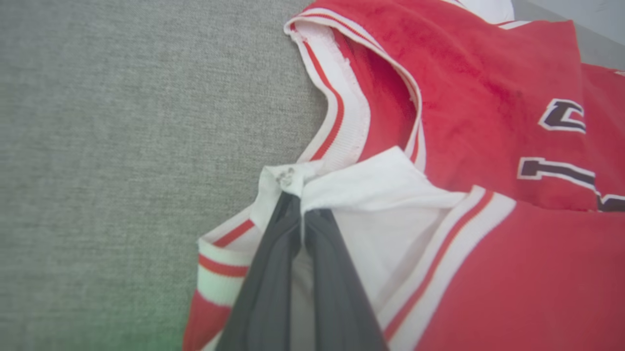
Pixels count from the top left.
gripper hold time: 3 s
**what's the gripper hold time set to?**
3 s

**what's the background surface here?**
It's a plain grey surface with a woven, fabric-like texture.

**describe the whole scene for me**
A red jersey-like garment with white and red striped trim lies crumpled on a grey woven-looking surface. Dark gripper fingers reach in from the bottom edge and meet at a bunched white part of the fabric. Some dark lettering outlined in white shows on the red cloth at the right.

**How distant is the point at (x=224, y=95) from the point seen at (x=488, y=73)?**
6.2 in

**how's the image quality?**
Hazy, low contrast, a bit soft

